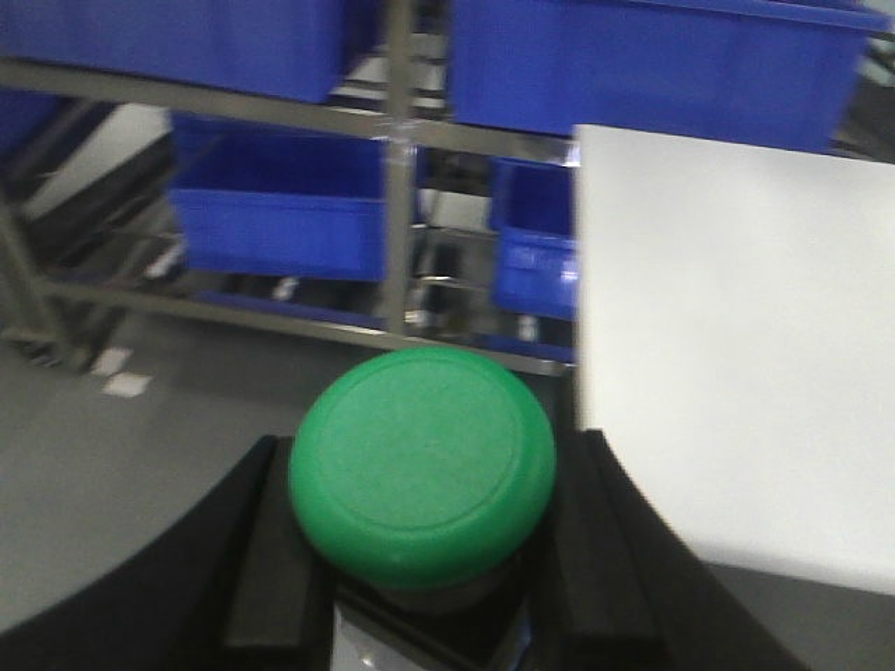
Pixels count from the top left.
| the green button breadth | 3.6 centimeters |
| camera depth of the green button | 9.3 centimeters |
